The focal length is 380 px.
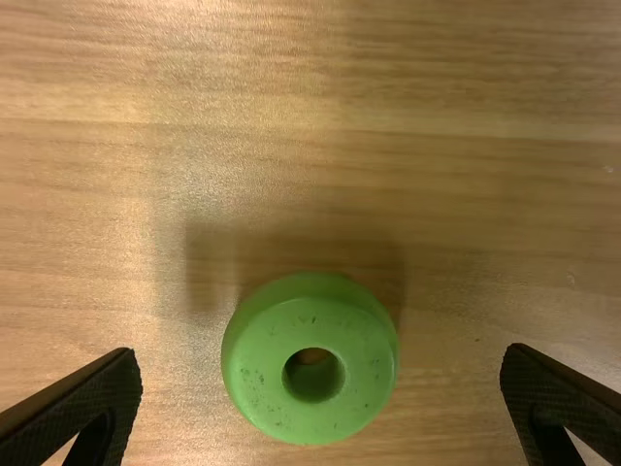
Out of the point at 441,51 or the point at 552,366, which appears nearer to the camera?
the point at 552,366

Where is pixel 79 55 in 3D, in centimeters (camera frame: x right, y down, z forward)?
(-6.3, -4.7, 10.1)

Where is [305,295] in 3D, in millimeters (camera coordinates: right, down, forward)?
(-2, 17, 102)

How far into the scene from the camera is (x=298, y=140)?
0.109 meters

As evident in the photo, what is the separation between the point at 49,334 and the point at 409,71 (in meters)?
0.136

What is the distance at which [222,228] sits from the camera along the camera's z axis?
11.4cm

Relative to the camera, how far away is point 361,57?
0.105 meters

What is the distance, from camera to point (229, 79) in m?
0.104

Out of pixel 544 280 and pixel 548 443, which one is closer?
pixel 548 443

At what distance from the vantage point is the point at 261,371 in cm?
10.3

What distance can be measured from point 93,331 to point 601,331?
169mm

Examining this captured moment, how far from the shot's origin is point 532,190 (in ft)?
0.383

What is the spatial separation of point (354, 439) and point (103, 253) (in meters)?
0.105

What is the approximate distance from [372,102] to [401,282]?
0.184 ft

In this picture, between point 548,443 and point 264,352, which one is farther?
point 264,352

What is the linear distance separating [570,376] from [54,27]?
14.3 cm

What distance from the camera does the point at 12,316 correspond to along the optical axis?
11.7 cm

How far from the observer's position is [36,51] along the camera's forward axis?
100mm

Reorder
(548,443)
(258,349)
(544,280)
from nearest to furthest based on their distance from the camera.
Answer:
(548,443) → (258,349) → (544,280)

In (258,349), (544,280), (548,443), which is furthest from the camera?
(544,280)

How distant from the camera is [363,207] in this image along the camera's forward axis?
0.115 metres

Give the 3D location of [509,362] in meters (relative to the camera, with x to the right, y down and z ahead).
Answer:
(0.040, 0.027, 0.077)

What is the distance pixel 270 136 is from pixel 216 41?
2.9 cm
